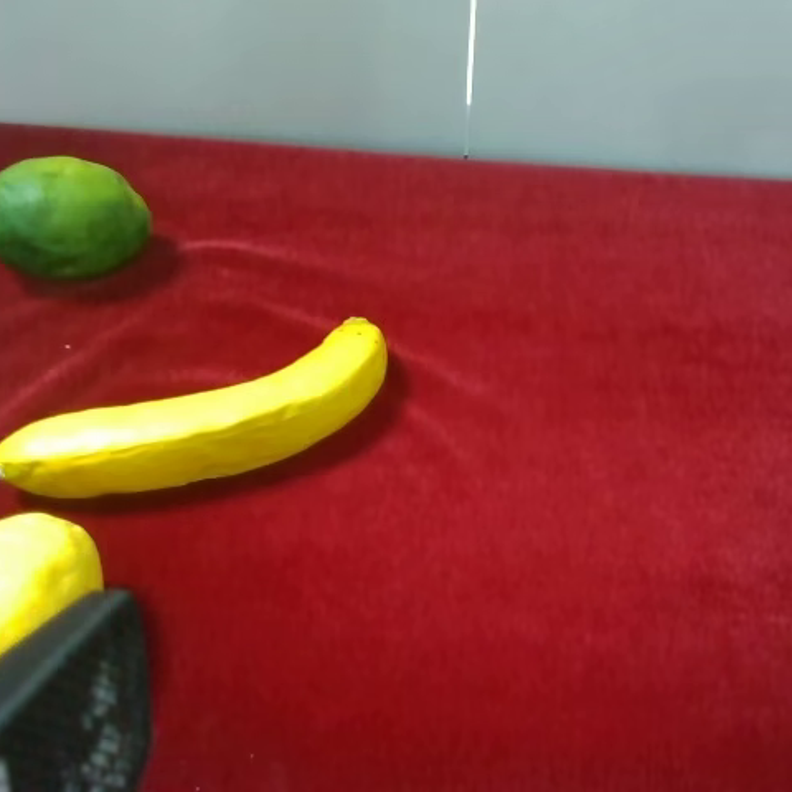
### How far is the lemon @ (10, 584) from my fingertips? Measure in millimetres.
293 mm from the fingertips.

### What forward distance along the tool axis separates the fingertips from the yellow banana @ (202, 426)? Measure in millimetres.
The yellow banana @ (202, 426) is 306 mm ahead.

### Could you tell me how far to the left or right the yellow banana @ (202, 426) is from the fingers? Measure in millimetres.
125 mm to the left, more or less.

